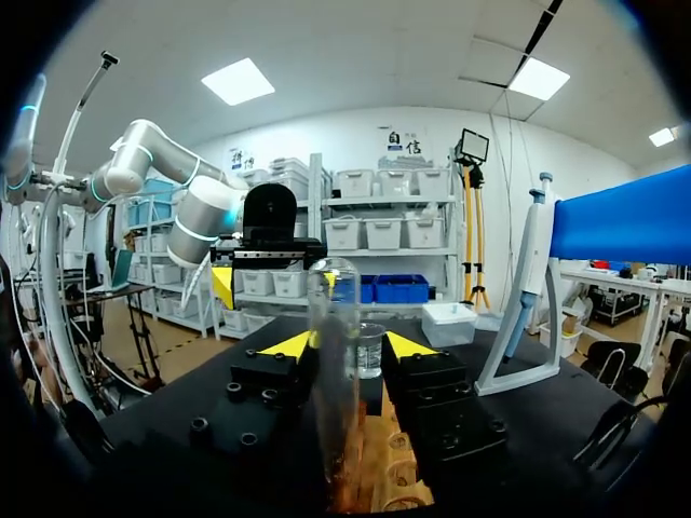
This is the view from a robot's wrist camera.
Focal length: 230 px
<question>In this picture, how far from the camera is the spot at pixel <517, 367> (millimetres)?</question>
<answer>280</answer>
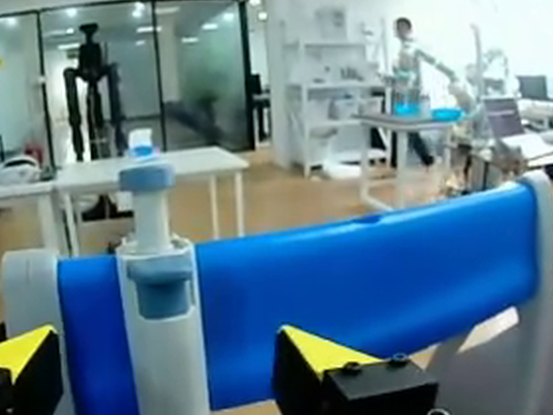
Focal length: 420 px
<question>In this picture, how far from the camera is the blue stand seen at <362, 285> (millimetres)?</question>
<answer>179</answer>
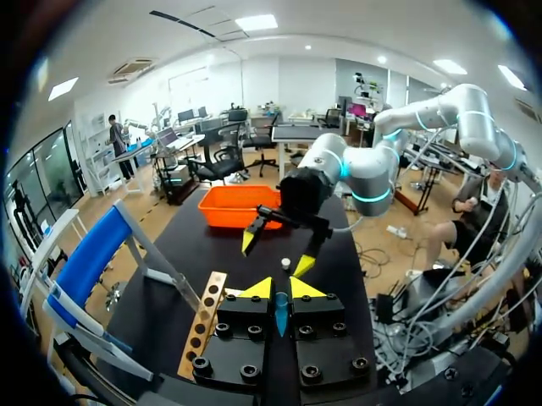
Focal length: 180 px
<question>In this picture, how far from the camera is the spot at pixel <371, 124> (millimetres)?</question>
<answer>3902</answer>
